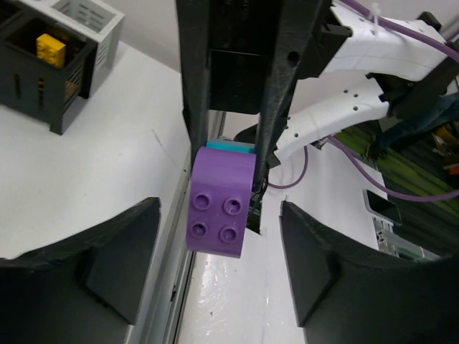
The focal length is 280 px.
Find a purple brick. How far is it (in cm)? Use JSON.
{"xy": [219, 204], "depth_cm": 14.8}
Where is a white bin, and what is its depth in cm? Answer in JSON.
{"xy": [93, 18], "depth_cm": 50.7}
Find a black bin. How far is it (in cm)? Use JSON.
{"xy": [36, 86], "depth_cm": 39.5}
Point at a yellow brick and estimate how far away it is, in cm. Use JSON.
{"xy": [50, 46], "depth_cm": 41.6}
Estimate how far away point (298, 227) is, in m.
0.116
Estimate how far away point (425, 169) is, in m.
3.429
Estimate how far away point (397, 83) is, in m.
0.413
